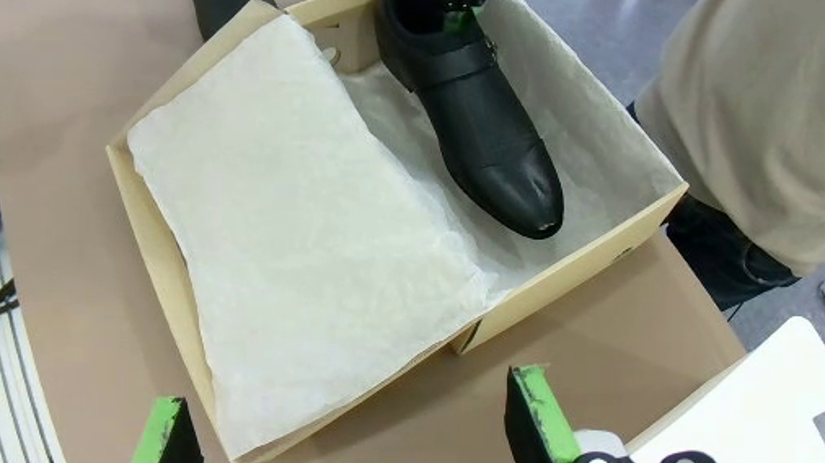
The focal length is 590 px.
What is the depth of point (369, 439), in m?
0.445
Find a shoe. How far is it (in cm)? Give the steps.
Position in the image: (494, 152)
Edge pixels: (433, 126), (507, 81)
Span in the image = sqrt((507 - 433)^2 + (126 - 81)^2) = 87 px
Real span: about 7.4 cm
Depth = focal length * real span / span in the image = 590 * 7.4 / 87 = 50.2 cm
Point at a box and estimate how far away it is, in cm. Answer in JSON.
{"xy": [336, 17], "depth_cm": 56.1}
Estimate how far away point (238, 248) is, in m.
0.493
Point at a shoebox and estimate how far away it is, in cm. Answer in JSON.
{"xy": [622, 188], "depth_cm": 51.3}
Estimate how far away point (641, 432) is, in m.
0.434
